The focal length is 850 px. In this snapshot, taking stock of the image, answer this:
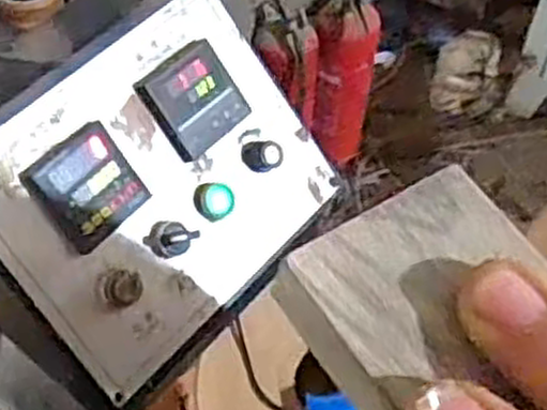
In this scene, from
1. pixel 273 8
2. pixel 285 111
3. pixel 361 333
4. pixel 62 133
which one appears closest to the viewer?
pixel 361 333

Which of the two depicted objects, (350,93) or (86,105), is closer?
(86,105)

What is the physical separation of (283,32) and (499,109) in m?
0.64

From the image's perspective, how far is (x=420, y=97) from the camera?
218.2 centimetres

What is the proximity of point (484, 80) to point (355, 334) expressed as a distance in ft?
6.74

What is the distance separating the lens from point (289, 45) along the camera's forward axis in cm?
169.5

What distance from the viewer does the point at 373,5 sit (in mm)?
1682

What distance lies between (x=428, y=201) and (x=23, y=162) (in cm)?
46.1

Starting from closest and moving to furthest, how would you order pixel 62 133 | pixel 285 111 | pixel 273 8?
1. pixel 62 133
2. pixel 285 111
3. pixel 273 8

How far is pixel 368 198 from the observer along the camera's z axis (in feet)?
6.33

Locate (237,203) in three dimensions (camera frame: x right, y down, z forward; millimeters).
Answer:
(-29, -1, 681)

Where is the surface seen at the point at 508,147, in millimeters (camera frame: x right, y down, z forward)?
(549, -136, 2089)

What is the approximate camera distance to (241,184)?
0.69 m

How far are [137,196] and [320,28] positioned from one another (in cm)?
116.2

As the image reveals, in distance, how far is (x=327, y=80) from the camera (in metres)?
1.80

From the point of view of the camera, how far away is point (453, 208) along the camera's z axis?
176 mm

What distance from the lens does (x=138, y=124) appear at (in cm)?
64.4

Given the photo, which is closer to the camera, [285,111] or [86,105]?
[86,105]

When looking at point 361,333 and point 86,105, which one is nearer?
point 361,333

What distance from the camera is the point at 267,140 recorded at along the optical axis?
70.7cm

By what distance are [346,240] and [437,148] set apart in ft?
6.60

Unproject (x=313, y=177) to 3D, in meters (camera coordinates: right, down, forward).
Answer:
(0.033, -0.024, 0.734)

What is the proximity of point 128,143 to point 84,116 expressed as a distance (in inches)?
1.62
